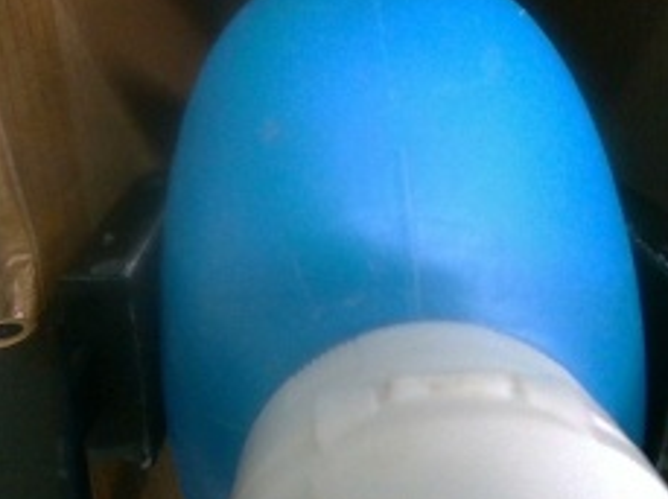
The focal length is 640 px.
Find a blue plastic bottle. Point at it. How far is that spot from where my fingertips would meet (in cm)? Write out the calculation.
Where the fingertips would meet: at (366, 232), depth ≈ 11.4 cm
Blue plastic bottle: at (395, 196), depth ≈ 6.8 cm
Ahead = object depth - fingertip depth = 6.8 - 11.4 = -4.6 cm
Right of the fingertips ≈ -0.1 cm
Down from the fingertips ≈ -0.7 cm
Distance = √(ahead² + right² + down²) = √((-4.6)² + (-0.1)² + (-0.7)²) = 4.7 cm
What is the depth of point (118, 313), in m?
0.072
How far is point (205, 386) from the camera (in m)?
0.075
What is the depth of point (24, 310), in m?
0.068
